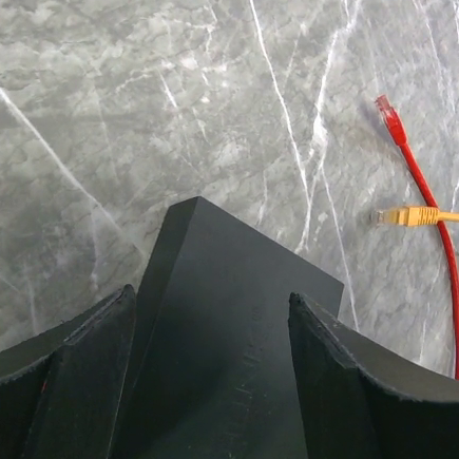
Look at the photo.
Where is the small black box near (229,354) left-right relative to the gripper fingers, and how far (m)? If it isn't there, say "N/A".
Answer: right 0.007 m
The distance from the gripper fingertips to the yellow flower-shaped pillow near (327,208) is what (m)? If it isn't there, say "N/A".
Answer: N/A
